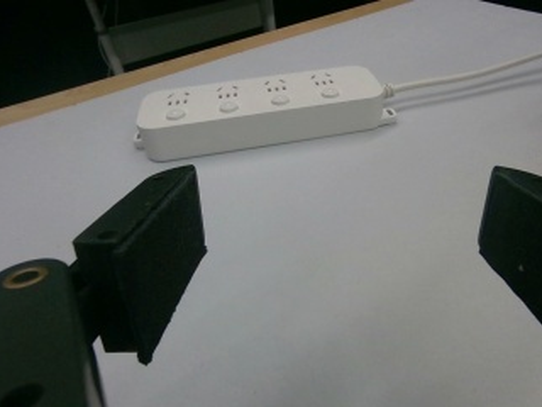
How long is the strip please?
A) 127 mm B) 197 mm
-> B
